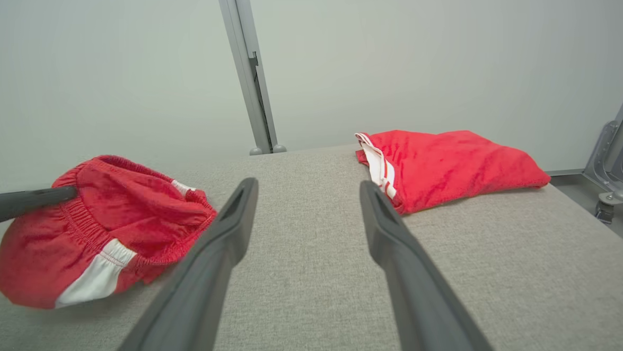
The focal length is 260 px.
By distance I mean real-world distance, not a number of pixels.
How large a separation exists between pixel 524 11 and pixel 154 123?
37.88 inches

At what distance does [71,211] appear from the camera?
20.7 cm

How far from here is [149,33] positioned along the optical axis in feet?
1.945

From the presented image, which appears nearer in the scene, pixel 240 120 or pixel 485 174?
pixel 485 174

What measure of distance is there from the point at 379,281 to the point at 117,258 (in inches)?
8.72

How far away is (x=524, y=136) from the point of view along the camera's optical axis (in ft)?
2.393

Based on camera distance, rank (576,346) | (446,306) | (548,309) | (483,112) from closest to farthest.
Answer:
(446,306) < (576,346) < (548,309) < (483,112)

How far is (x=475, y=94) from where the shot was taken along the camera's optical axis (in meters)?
0.669

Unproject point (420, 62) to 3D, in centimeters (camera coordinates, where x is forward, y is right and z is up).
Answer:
(62.9, 26.9, 27.8)

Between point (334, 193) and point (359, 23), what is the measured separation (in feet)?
1.495

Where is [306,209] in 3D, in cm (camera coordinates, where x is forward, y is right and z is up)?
(31.0, -0.6, -4.0)

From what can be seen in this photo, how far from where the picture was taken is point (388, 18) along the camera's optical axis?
1.899 feet

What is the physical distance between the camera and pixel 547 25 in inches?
22.62

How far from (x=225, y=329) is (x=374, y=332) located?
0.115 meters

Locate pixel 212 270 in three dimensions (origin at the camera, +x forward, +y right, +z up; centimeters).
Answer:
(6.8, -2.6, -2.5)

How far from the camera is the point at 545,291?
20.1cm

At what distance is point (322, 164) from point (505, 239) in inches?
9.62

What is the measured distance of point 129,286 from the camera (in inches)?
8.70

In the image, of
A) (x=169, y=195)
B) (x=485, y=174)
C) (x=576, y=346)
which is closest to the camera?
(x=576, y=346)

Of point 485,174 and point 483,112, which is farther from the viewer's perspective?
point 483,112

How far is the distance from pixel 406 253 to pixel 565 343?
0.201 m

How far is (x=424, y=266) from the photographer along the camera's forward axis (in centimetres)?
7.0

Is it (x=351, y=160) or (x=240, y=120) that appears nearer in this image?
(x=351, y=160)
